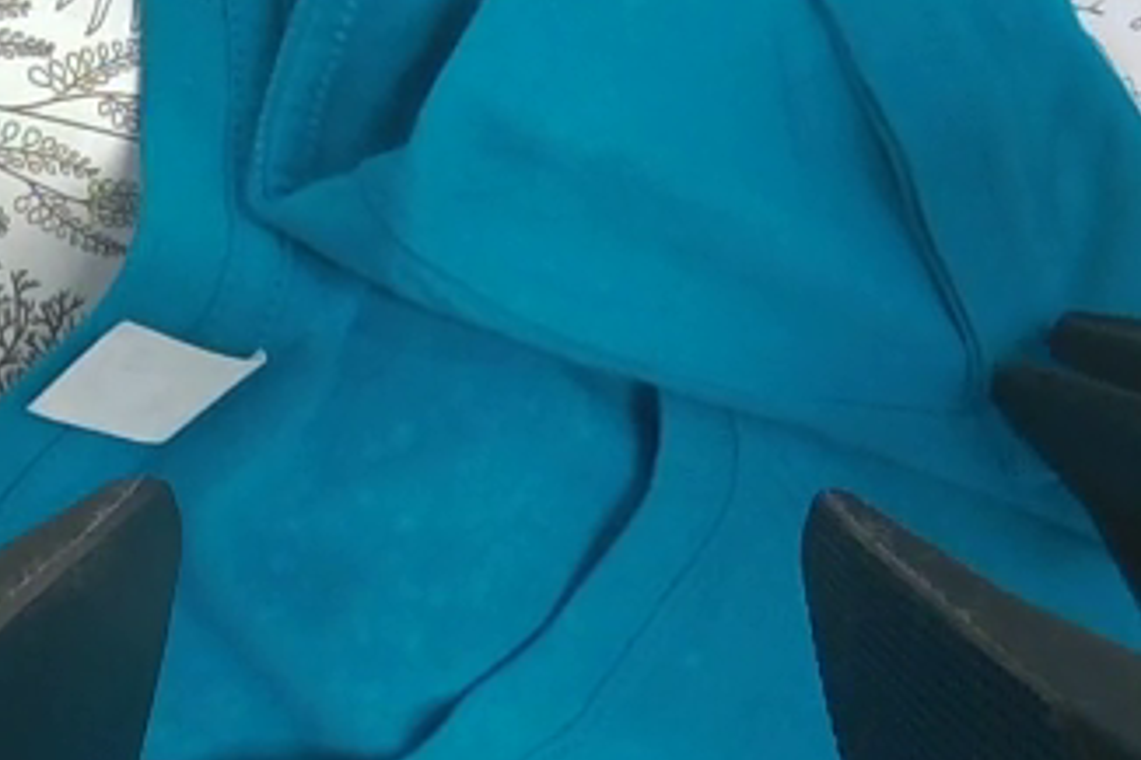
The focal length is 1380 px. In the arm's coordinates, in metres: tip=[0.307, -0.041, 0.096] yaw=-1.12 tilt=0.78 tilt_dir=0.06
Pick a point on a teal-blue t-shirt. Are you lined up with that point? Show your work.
Teal-blue t-shirt: pixel (638, 183)
Spot straight below the gripper: (325, 396)
Offset right in the image ≈ 0.048 m
Offset up in the image ≈ 0.032 m
Image right, in the arm's axes = (cos(yaw), sin(yaw)) = (cos(-1.12), sin(-1.12)) = (0.436, -0.900)
Image up, in the arm's axes = (-sin(yaw), cos(yaw)) = (0.900, 0.436)
Move = offset right · image right + offset up · image up = 0.048 · (0.436, -0.900) + 0.032 · (0.900, 0.436) = (0.050, -0.029) m
Goal = tip + move = (0.307, -0.041) + (0.050, -0.029) = (0.357, -0.070) m
Distance to move = √(0.050² + (-0.029)²) = 0.058 m
Lined up (within 0.02 m)? 0.058 ≥ 0.02, so no
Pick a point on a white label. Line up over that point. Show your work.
White label: pixel (141, 383)
Spot straight below the gripper: (325, 396)
Offset right in the image ≈ -0.028 m
Offset up in the image ≈ 0.005 m
Image right, in the arm's axes = (cos(yaw), sin(yaw)) = (cos(-1.12), sin(-1.12)) = (0.436, -0.900)
Image up, in the arm's axes = (-sin(yaw), cos(yaw)) = (0.900, 0.436)
Move = offset right · image right + offset up · image up = -0.028 · (0.436, -0.900) + 0.005 · (0.900, 0.436) = (-0.008, 0.027) m
Goal = tip + move = (0.307, -0.041) + (-0.008, 0.027) = (0.299, -0.014) m
Distance to move = √((-0.008)² + 0.027²) = 0.028 m
Already lined up (within 0.02 m)? 0.028 ≥ 0.02, so no
